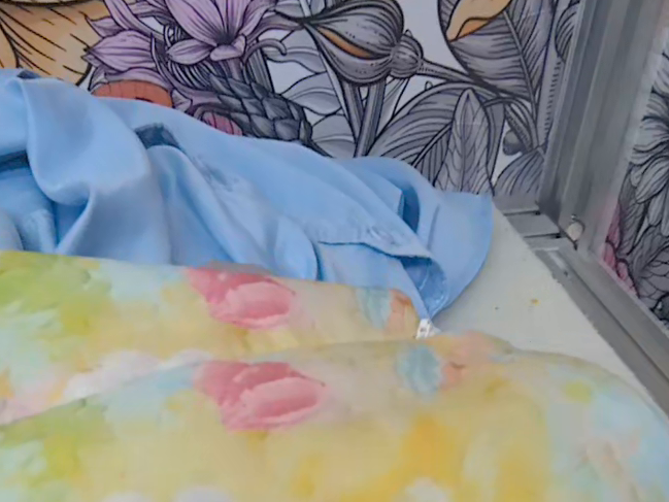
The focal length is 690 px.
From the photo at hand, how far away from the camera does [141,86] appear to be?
422 mm

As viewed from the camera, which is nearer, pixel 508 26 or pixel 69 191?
pixel 69 191

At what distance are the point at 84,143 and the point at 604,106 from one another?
0.33m

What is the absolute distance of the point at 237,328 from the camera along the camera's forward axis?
0.19m

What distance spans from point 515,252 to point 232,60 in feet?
0.64

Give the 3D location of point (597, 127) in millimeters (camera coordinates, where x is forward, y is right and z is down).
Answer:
(475, 165, -68)

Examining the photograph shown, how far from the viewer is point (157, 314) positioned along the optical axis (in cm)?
18.5

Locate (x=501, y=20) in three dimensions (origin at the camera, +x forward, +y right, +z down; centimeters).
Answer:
(45.9, 9.8, -12.4)

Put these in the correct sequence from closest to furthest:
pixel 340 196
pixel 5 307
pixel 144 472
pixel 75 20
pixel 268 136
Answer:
pixel 144 472 < pixel 5 307 < pixel 340 196 < pixel 75 20 < pixel 268 136

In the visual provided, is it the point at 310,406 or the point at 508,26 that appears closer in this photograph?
the point at 310,406

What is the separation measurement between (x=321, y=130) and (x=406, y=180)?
3.74 inches

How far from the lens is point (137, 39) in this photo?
411 mm

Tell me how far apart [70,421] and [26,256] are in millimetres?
62

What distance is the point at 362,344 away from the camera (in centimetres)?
19.2

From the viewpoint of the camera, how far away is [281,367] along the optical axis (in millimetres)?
172

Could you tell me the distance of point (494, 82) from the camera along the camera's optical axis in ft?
1.56

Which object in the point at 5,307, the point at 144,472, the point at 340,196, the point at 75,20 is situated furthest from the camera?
the point at 75,20

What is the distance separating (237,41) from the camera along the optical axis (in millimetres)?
426

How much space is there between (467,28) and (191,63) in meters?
0.17

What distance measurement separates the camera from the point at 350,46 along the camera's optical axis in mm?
442

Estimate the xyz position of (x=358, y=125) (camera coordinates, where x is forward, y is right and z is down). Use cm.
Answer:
(46.6, 1.3, -7.0)

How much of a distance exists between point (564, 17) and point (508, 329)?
0.21m

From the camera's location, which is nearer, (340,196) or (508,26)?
(340,196)
